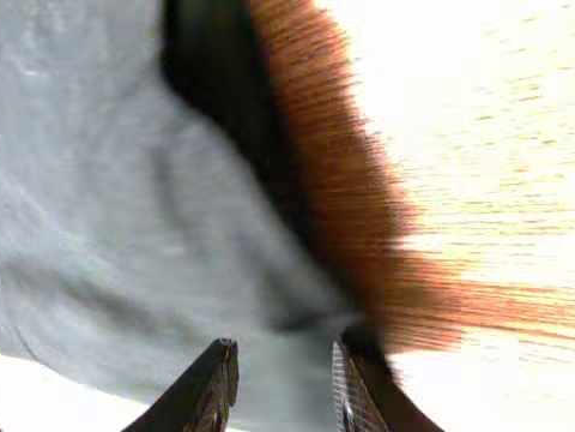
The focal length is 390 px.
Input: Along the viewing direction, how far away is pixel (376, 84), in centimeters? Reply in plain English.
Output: The camera is separated from pixel (376, 84) by 8.4 centimeters.
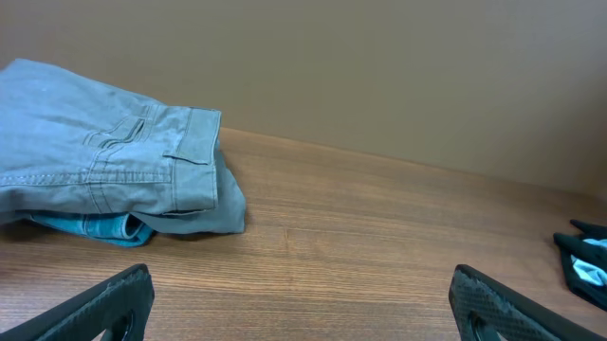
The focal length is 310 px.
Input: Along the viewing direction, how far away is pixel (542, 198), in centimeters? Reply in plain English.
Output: The camera is separated from pixel (542, 198) by 72.5 centimeters.
